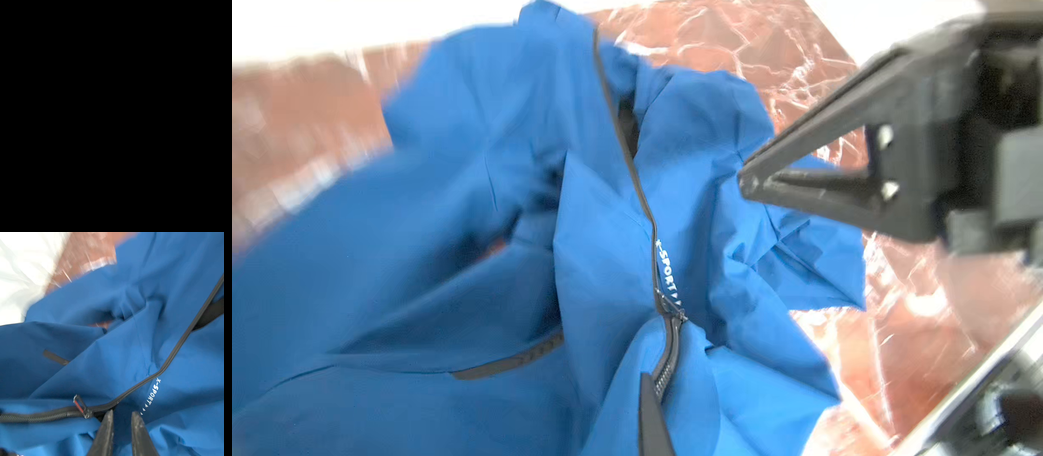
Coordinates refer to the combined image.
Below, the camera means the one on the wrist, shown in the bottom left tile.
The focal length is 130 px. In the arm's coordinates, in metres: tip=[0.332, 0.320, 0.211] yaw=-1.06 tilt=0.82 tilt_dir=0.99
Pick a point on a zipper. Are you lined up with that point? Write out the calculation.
Zipper: pixel (178, 346)
Where the gripper would land if lowered straight down: (155, 394)
Gap right in the image ≈ 0.044 m
Gap up in the image ≈ 0.072 m
Image right, in the arm's axes = (cos(yaw), sin(yaw)) = (cos(-1.06), sin(-1.06)) = (0.489, -0.872)
Image up, in the arm's axes = (-sin(yaw), cos(yaw)) = (0.872, 0.489)
Move = gap right * image right + gap up * image up = 0.044 * (0.489, -0.872) + 0.072 * (0.872, 0.489) = (0.084, -0.003) m
Target = tip + move = (0.332, 0.320) + (0.084, -0.003) = (0.416, 0.317) m
Distance to move = sqrt(0.084^2 + (-0.003)^2) = 0.084 m
Lined up (within 0.02 m)? 0.084 >= 0.02, so no
